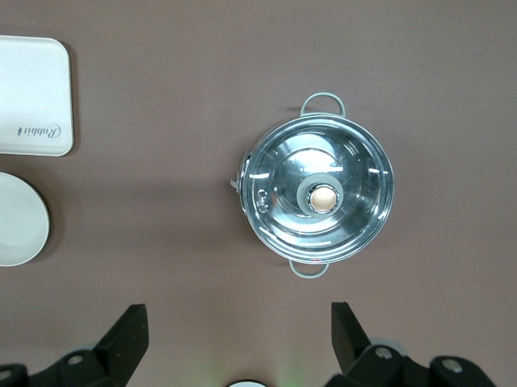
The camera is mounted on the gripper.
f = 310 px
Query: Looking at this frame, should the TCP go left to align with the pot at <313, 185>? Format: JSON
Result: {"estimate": false}
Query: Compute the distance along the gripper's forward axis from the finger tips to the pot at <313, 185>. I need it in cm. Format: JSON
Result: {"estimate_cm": 29.7}
